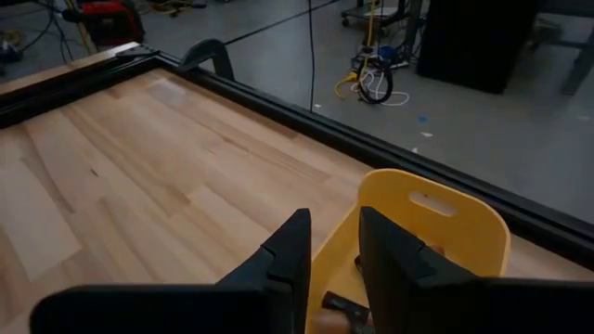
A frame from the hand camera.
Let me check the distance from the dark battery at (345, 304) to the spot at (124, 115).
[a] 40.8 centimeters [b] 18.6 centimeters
[a] 40.8 centimeters
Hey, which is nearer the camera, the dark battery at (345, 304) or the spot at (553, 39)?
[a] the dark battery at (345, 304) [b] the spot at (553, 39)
[a] the dark battery at (345, 304)
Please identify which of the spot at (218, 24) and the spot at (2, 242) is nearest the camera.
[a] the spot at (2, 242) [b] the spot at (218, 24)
[a] the spot at (2, 242)
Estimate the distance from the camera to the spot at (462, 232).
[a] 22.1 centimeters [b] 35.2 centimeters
[a] 22.1 centimeters
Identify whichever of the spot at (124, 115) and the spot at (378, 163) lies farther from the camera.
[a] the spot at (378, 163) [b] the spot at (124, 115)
[b] the spot at (124, 115)
